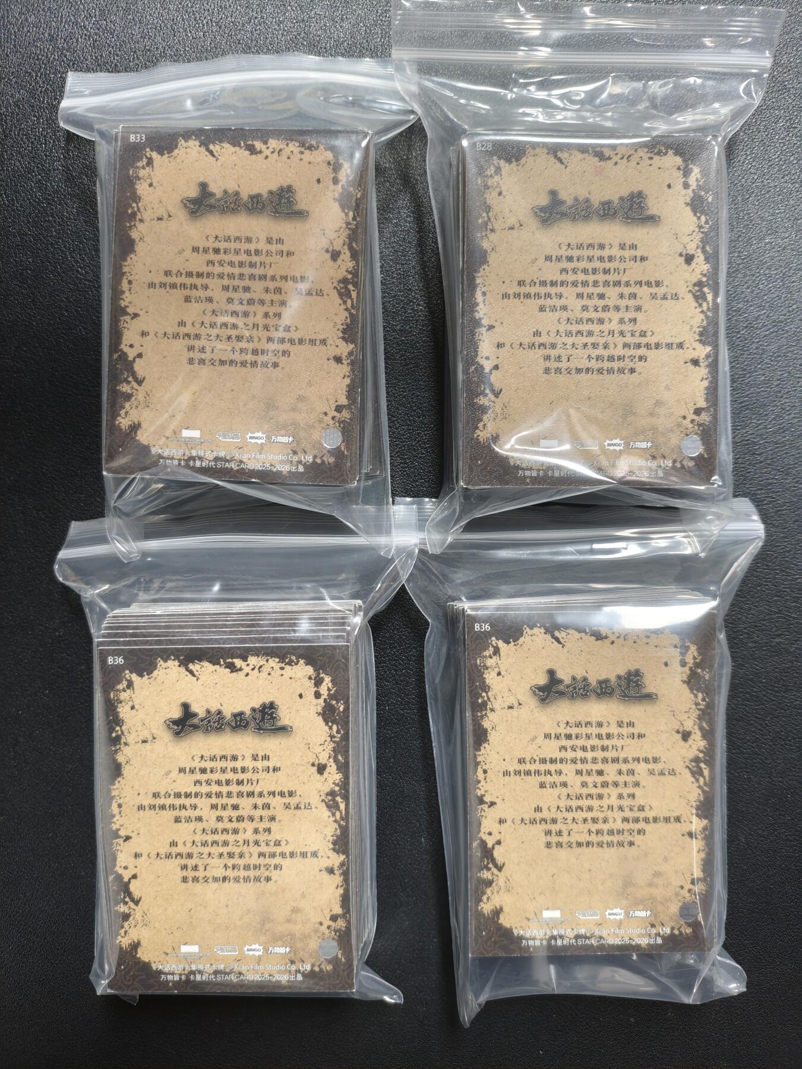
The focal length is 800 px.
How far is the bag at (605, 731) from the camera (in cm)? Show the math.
Edge pixels: (582, 506), (582, 993)
True size ≈ 12.8 cm
Size in pixels = 993 - 506 = 487 px
Distance = focal length × true size / size in pixels = 800 × 12.8 / 487 = 21.0 cm
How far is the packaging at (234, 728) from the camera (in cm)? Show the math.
Edge pixels: (234, 529), (234, 995)
True size ≈ 12.2 cm
Size in pixels = 995 - 529 = 466 px
Distance = focal length × true size / size in pixels = 800 × 12.2 / 466 = 20.9 cm
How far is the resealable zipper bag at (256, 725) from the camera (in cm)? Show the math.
Edge pixels: (235, 512), (235, 994)
True size ≈ 12.6 cm
Size in pixels = 994 - 512 = 482 px
Distance = focal length × true size / size in pixels = 800 × 12.6 / 482 = 20.9 cm
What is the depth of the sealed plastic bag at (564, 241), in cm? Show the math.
Edge pixels: (440, 0), (440, 551)
True size ≈ 14.3 cm
Size in pixels = 551 - 0 = 551 px
Distance = focal length × true size / size in pixels = 800 × 14.3 / 551 = 20.8 cm
